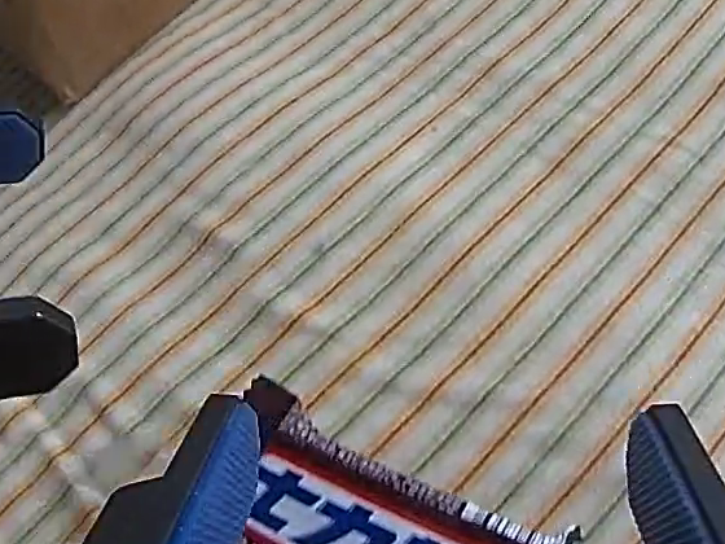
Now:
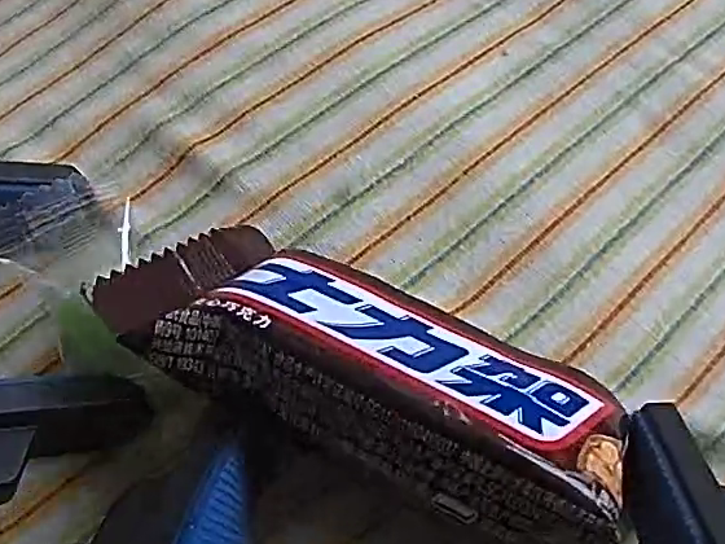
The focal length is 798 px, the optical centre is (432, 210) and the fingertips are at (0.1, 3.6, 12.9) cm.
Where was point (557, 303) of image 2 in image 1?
[474, 303]
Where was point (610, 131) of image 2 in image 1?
[515, 175]
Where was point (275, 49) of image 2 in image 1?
[264, 153]
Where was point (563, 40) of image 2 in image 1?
[479, 111]
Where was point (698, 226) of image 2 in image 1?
[584, 234]
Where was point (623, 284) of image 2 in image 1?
[523, 284]
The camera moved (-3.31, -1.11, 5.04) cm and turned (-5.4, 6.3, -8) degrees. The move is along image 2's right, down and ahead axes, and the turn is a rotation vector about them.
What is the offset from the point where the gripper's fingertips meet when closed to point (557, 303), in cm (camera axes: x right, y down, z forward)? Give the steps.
Same point in image 1: (474, 303)
Lens distortion: small
With the camera's turn undone = (474, 303) rotated by (5.4, -6.3, 8) degrees = (378, 226)
Parallax in x = 378 - 557 = -179 px
Pixels from centre = 378 - 432 = -54 px
Depth = (focal length · move right - pixels from centre · move ahead) / parallax = (798 · (-3.31) - (-54) · 5.04) / (-179) = (-2641.38 - (-272.16)) / (-179) = -2369.22 / (-179) = 13.2 cm
Right of the camera = (x - centre x) · depth / focal length = (557 - 432) · 13.2 / 798 = 2.1 cm
Down from the camera = (y - centre y) · depth / focal length = (303 - 210) · 13.2 / 798 = 1.5 cm
From the fingertips = (right, down, depth) - fingertips = (2.1, 1.5, 13.2) - (0.1, 3.6, 12.9) = (2.0, -2.1, 0.3) cm
Between the fingers? no
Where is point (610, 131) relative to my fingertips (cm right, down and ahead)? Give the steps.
Same point in image 1: (515, 175)
Lens distortion: small
With the camera's turn undone = (515, 175) rotated by (5.4, -6.3, 8) degrees = (437, 106)
Parallax in x = 437 - 610 = -173 px
Pixels from centre = 437 - 432 = 5 px
Depth = (focal length · move right - pixels from centre · move ahead) / parallax = (798 · (-3.31) - 5 · 5.04) / (-173) = (-2641.38 - 25.2) / (-173) = -2666.58 / (-173) = 15.4 cm
Right of the camera = (x - centre x) · depth / focal length = (610 - 432) · 15.4 / 798 = 3.4 cm
Down from the camera = (y - centre y) · depth / focal length = (131 - 210) · 15.4 / 798 = -1.5 cm
From the fingertips = (right, down, depth) - fingertips = (3.4, -1.5, 15.4) - (0.1, 3.6, 12.9) = (3.3, -5.1, 2.5) cm
Between the fingers? no
